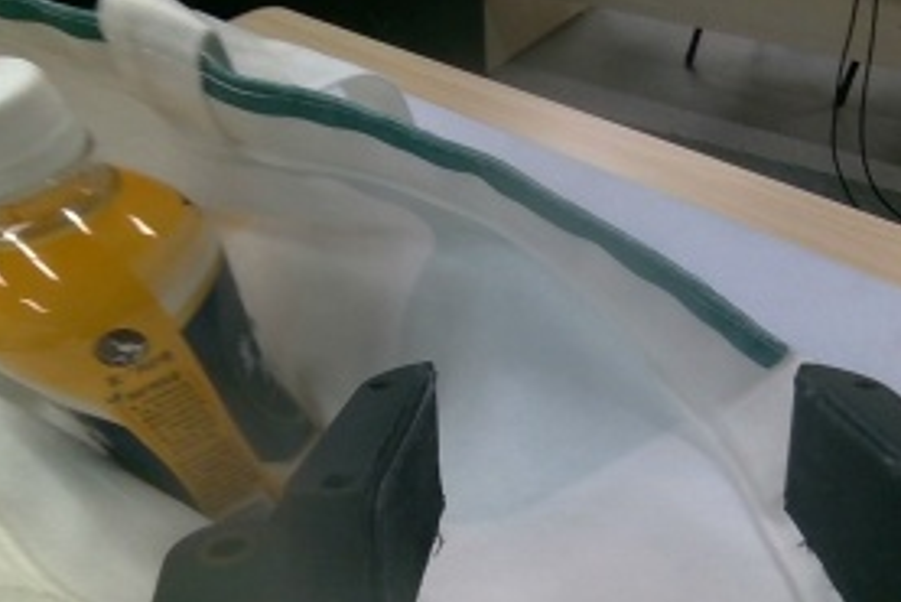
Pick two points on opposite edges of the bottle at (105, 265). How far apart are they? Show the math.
Physical size: about 5.7 cm
Edge pixels: (11, 375), (173, 188)
Size in the image = sqrt((173 - 11)^2 + (375 - 188)^2) = 247 px
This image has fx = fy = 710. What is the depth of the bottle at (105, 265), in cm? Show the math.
Depth = focal length * physical size / size in the image = 710 * 5.7 / 247 = 16.4 cm
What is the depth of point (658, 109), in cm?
174.2
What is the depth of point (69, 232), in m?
0.154
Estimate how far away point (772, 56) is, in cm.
185.5
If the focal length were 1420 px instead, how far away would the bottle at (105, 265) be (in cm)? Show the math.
Depth = focal length * physical size / size in the image = 1420 * 5.7 / 247 = 32.8 cm
